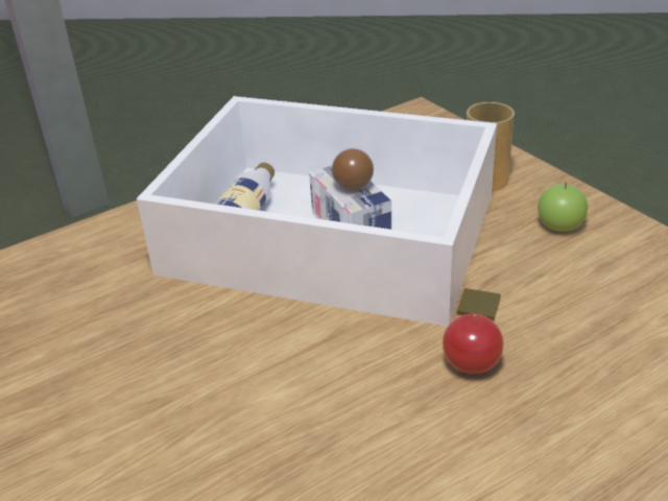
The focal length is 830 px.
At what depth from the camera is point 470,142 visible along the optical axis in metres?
1.171

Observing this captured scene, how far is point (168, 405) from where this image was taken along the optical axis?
0.915 metres

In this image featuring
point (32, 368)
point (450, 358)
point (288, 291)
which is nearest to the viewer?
point (450, 358)

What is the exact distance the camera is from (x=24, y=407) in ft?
3.028

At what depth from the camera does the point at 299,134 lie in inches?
49.39

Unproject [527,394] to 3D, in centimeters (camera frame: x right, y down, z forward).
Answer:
(21.0, 15.6, 90.2)

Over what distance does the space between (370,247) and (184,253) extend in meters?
0.256

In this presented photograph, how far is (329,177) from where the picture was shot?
115.1 centimetres

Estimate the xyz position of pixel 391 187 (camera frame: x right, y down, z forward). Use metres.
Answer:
(0.088, -0.095, 1.255)

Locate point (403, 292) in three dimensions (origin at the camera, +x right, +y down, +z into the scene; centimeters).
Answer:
(8.3, 5.0, 99.0)

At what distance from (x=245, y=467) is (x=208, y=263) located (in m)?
0.311

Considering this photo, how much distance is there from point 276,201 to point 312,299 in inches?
9.58

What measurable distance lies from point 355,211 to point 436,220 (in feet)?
0.501

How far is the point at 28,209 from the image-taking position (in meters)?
2.689

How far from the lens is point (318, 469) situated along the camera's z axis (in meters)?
0.834

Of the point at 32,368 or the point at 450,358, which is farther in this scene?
the point at 32,368

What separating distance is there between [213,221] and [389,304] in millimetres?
239

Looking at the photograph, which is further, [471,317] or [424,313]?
[424,313]

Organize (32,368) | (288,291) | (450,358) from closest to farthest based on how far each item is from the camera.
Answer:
(450,358), (32,368), (288,291)

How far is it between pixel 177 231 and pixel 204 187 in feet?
0.505

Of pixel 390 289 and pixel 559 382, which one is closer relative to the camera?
pixel 559 382

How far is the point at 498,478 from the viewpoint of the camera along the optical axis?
813 mm

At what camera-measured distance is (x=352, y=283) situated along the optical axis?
1007 millimetres
